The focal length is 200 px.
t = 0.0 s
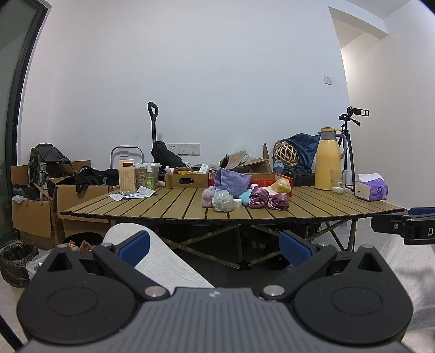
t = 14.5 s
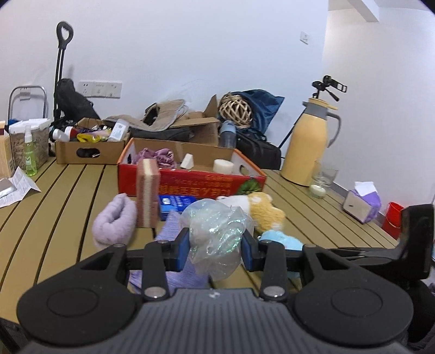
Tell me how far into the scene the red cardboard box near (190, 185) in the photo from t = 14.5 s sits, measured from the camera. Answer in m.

around 0.41 m

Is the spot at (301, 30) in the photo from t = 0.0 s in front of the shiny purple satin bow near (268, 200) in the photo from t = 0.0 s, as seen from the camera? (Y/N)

N

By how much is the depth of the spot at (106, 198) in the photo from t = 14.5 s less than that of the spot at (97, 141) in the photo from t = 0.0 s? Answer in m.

1.14 m

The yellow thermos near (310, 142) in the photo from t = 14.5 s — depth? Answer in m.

around 0.61 m

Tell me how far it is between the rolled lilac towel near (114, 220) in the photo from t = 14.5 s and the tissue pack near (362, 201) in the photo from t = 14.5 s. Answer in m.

around 0.61 m

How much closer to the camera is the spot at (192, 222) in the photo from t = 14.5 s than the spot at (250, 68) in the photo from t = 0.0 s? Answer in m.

1.32 m

